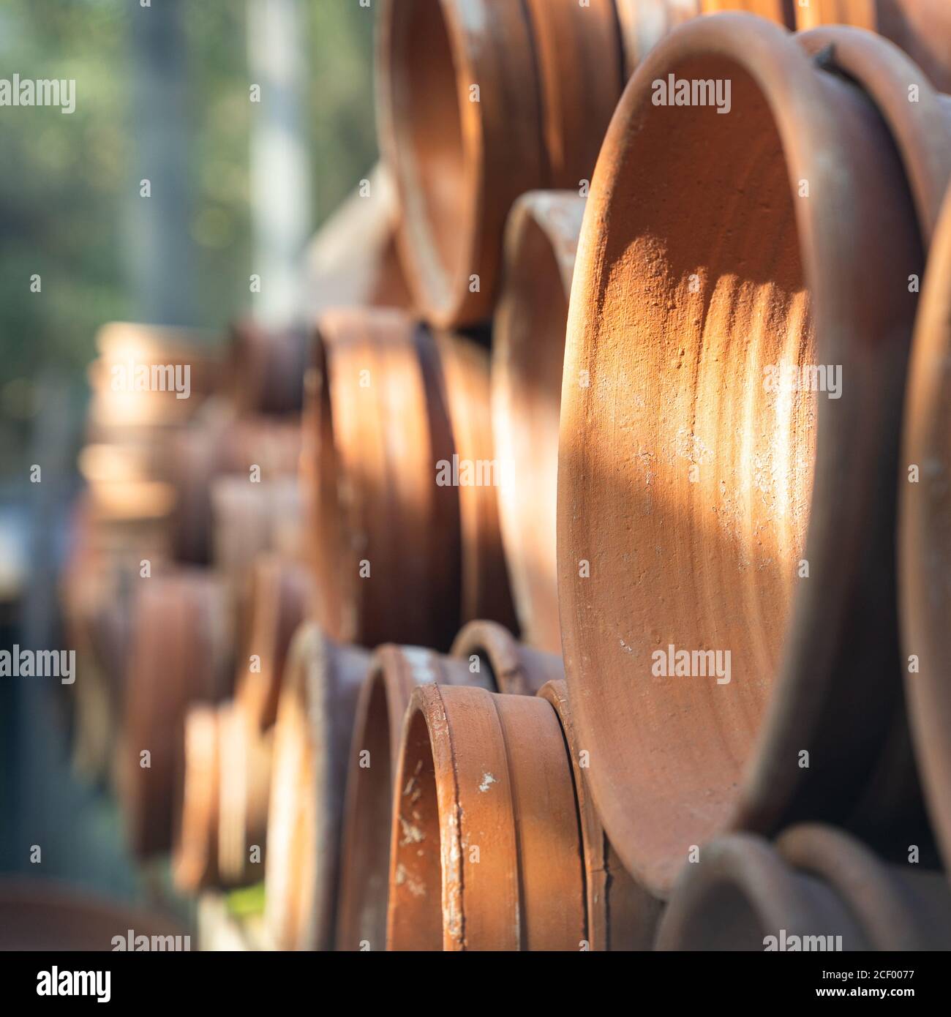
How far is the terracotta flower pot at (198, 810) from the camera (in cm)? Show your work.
Edge pixels: (207, 705), (191, 893)
Real size ≈ 10.8 cm
Size in pixels = √((207 − 191)² + (893 − 705)²) = 189 px
Focal length ≈ 4500 px
Depth = focal length × real size ÷ size in pixels = 4500 × 10.8 ÷ 189 = 257.1 cm
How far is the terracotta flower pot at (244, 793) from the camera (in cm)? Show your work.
Edge pixels: (235, 700), (232, 886)
Real size ≈ 10.5 cm
Size in pixels = √((235 − 232)² + (886 − 700)²) = 186 px
Depth = focal length × real size ÷ size in pixels = 4500 × 10.5 ÷ 186 = 254.0 cm
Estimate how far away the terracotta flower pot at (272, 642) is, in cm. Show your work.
Edge pixels: (285, 556), (259, 735)
Real size ≈ 10.0 cm
Size in pixels = √((285 − 259)² + (735 − 556)²) = 181 px
Depth = focal length × real size ÷ size in pixels = 4500 × 10.0 ÷ 181 = 248.6 cm
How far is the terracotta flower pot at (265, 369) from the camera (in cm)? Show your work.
Edge pixels: (270, 323), (270, 417)
Real size ≈ 5.9 cm
Size in pixels = 417 − 323 = 94 px
Depth = focal length × real size ÷ size in pixels = 4500 × 5.9 ÷ 94 = 282.4 cm
